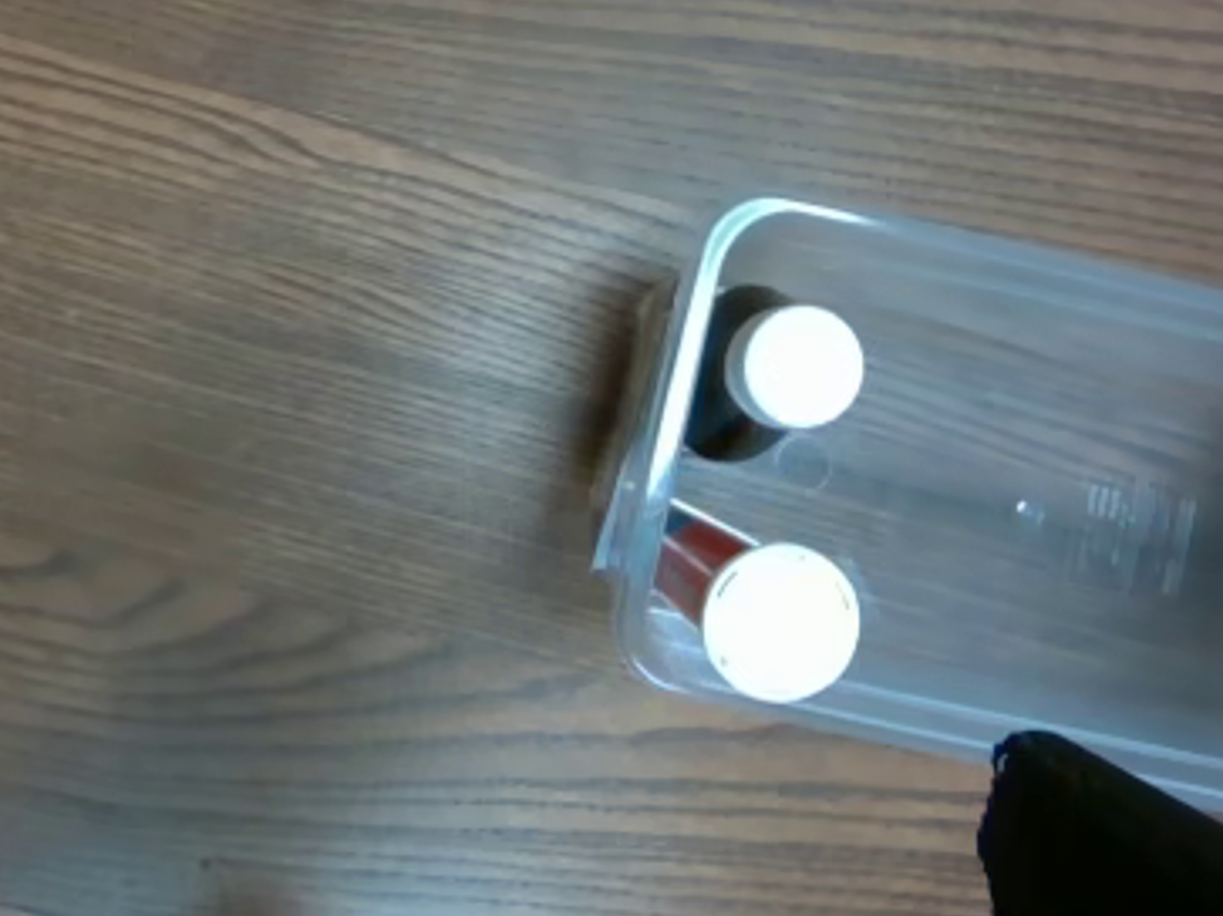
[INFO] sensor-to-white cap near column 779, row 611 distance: 9 in
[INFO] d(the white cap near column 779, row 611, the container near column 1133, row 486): 9 in
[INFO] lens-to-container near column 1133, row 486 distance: 15 in
